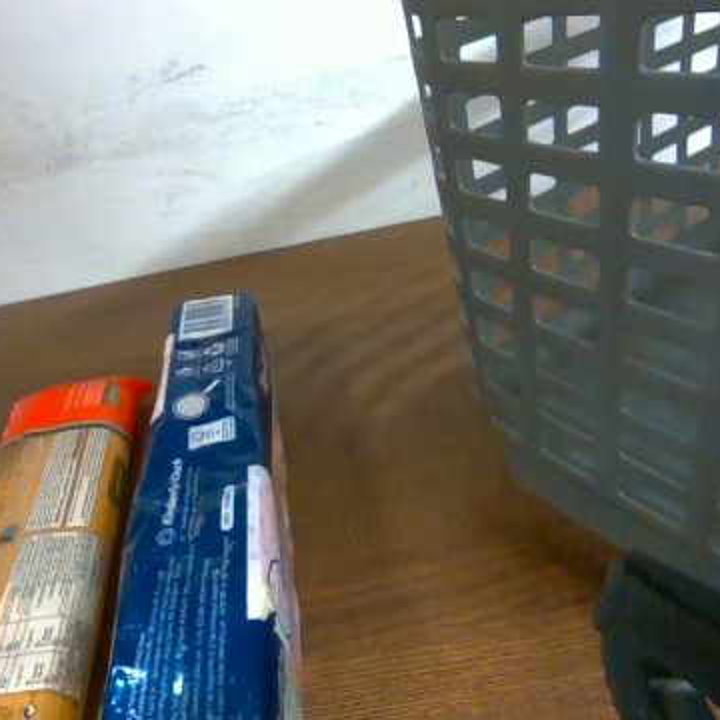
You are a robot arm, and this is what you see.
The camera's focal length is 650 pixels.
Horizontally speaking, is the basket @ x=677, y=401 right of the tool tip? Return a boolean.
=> True
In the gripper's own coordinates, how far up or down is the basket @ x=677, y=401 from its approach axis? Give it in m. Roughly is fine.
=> down 0.03
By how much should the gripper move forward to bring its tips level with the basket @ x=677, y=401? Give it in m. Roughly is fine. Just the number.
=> 0.10
